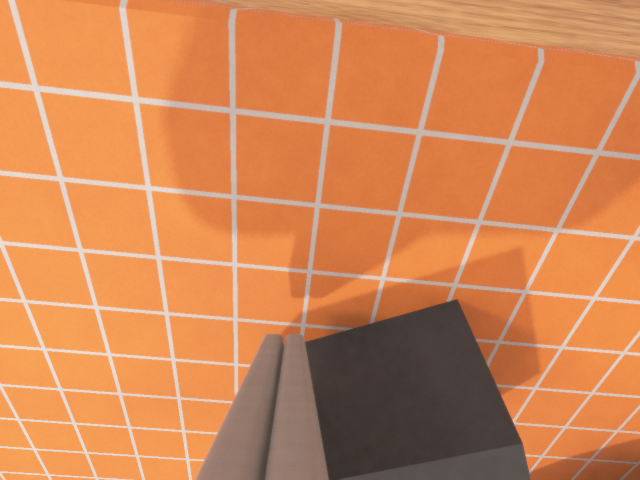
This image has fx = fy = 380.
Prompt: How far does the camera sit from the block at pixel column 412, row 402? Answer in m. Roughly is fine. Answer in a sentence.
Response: The block at pixel column 412, row 402 appears at a camera distance of 0.09 m.

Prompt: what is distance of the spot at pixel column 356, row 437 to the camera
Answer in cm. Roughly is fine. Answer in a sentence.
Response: The z-distance from the camera to the spot at pixel column 356, row 437 is 9 cm.

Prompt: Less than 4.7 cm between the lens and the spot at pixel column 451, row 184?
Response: No.

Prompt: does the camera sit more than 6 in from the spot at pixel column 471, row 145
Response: No.

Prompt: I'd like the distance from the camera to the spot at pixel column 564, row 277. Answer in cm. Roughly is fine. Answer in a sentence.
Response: The camera is separated from the spot at pixel column 564, row 277 by 10 cm.

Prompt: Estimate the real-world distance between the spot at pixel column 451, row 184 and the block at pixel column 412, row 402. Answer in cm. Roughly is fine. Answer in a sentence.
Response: From the spot at pixel column 451, row 184 to the block at pixel column 412, row 402 it is 5 cm.

